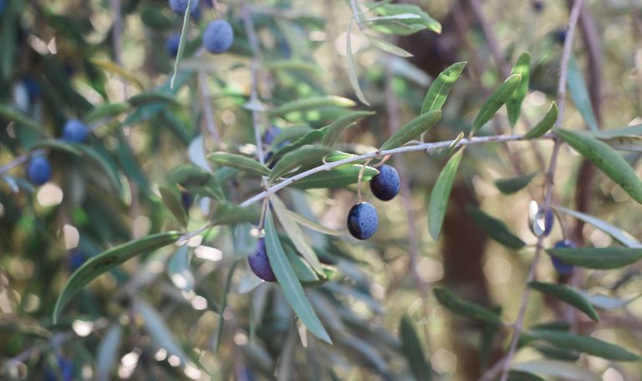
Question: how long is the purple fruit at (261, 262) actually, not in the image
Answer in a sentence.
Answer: I'd say 0.02 m.

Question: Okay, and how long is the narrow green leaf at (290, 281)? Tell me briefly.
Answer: Estimated 0.06 m.

